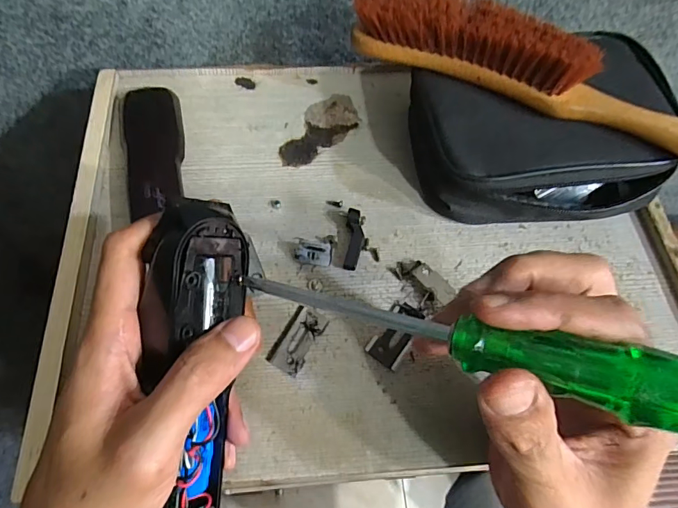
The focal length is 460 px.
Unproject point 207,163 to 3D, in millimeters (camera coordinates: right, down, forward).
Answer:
(-95, -65, 327)

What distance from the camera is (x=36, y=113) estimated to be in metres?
0.425

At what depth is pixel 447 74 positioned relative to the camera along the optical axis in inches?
12.18

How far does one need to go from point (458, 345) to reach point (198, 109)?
0.274 m

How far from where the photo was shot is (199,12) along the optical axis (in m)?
0.357

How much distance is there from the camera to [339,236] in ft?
1.018

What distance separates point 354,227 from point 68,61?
0.291m

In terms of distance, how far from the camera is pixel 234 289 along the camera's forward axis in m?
0.218

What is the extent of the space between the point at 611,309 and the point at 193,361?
0.157 m

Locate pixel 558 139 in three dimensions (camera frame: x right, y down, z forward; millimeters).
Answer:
(133, -70, 288)

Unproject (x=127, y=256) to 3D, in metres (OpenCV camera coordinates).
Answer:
(-0.096, 0.001, 0.203)

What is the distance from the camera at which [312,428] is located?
255 millimetres

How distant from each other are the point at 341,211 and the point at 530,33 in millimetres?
156

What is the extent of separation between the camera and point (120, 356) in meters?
0.189

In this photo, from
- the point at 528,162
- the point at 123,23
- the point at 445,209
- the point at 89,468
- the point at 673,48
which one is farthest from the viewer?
the point at 673,48

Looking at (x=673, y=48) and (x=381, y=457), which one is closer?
(x=381, y=457)

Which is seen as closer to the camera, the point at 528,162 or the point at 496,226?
the point at 528,162

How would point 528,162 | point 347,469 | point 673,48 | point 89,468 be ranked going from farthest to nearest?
point 673,48 > point 528,162 > point 347,469 > point 89,468

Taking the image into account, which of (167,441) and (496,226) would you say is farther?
(496,226)

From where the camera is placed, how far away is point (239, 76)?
1.203ft

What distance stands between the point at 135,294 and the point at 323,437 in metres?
0.128

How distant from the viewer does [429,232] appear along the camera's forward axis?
316 mm

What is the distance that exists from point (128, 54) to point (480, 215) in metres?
0.316
